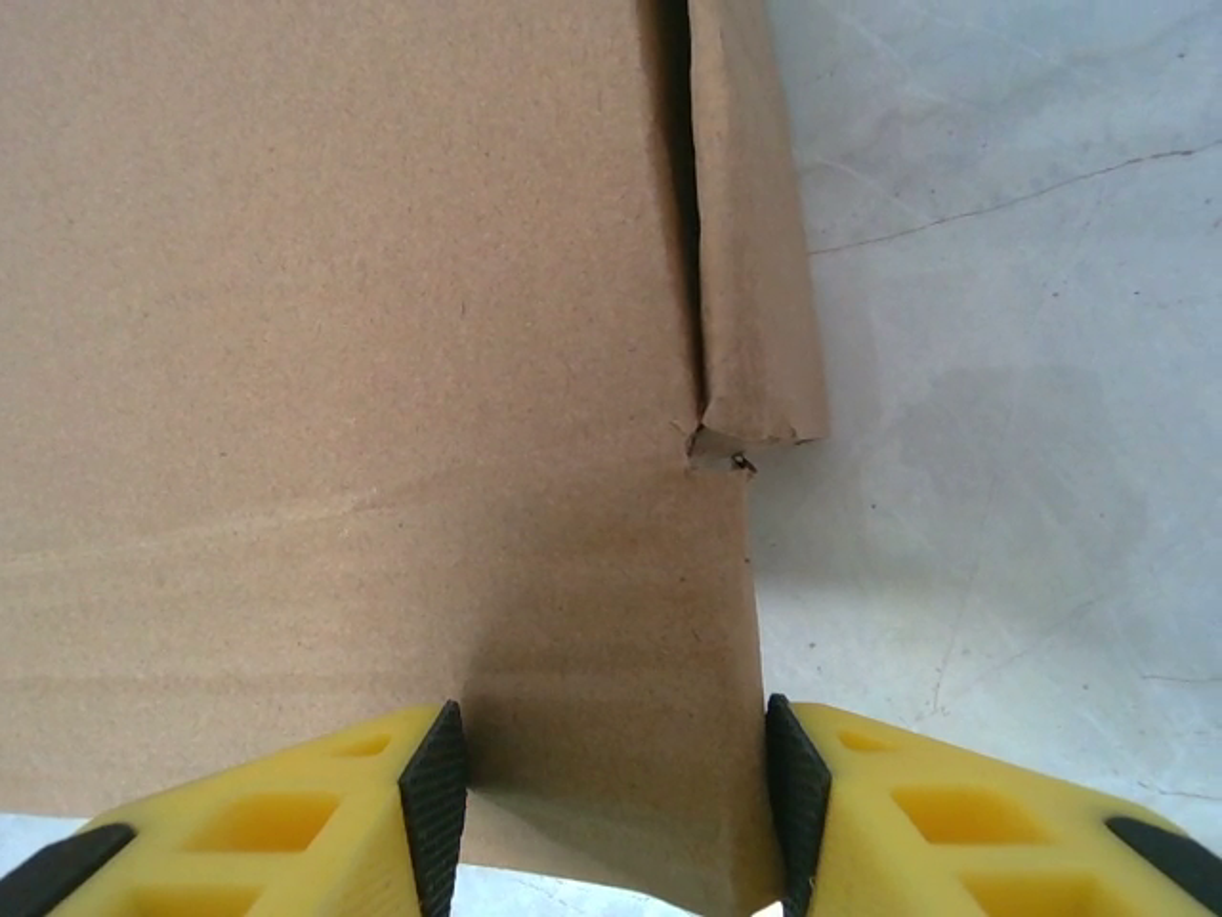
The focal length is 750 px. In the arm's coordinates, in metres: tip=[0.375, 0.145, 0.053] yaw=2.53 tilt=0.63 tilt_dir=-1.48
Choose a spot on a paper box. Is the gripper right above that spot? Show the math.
Paper box: pixel (344, 344)
Spot straight below the gripper: (615, 743)
Error right in the image ≈ -0.046 m
Error up in the image ≈ 0.053 m
Image right, in the arm's axes = (cos(yaw), sin(yaw)) = (cos(2.53), sin(2.53)) = (-0.819, 0.574)
Image up, in the arm's axes = (-sin(yaw), cos(yaw)) = (-0.574, -0.819)
Move = error right · image right + error up · image up = -0.046 · (-0.819, 0.574) + 0.053 · (-0.574, -0.819) = (0.007, -0.070) m
Goal = tip + move = (0.375, 0.145) + (0.007, -0.070) = (0.382, 0.075) m
Length of the move = √(0.007² + (-0.070)²) = 0.070 m
Lined up (within 0.02 m)? 0.070 ≥ 0.02, so no
